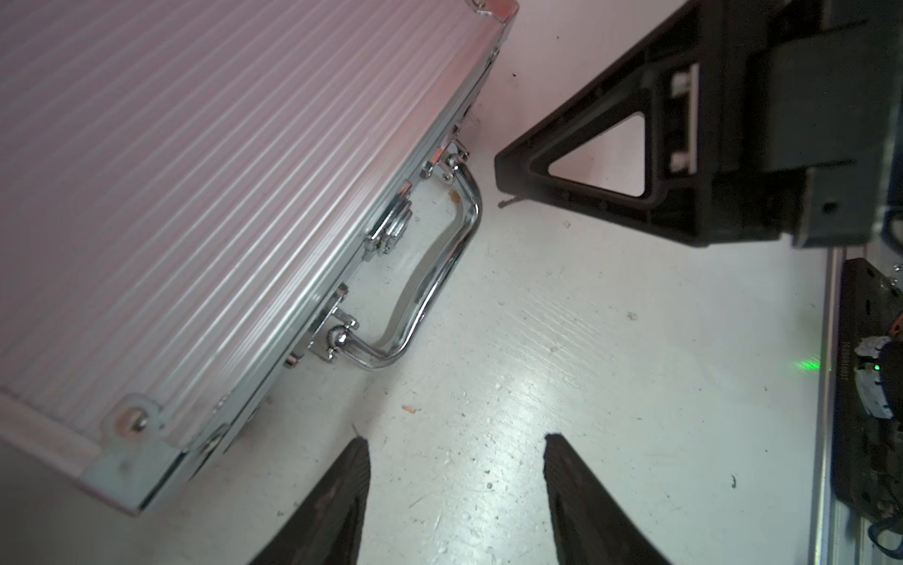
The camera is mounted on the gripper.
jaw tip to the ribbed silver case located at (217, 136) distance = 0.115 meters
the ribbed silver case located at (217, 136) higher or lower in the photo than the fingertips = higher
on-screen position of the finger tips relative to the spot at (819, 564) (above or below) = above
